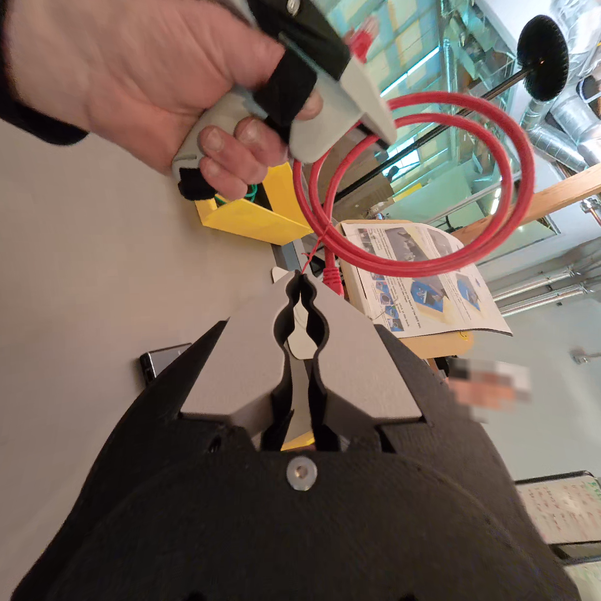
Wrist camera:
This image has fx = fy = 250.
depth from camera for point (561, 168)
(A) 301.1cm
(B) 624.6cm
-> A
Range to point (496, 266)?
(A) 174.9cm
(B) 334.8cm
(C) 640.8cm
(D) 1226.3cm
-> B
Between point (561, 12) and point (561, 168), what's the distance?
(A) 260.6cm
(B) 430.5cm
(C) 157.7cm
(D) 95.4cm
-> C
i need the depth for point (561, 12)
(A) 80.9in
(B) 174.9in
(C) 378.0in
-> A
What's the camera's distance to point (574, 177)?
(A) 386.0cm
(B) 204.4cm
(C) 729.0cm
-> B
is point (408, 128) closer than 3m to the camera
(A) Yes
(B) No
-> B
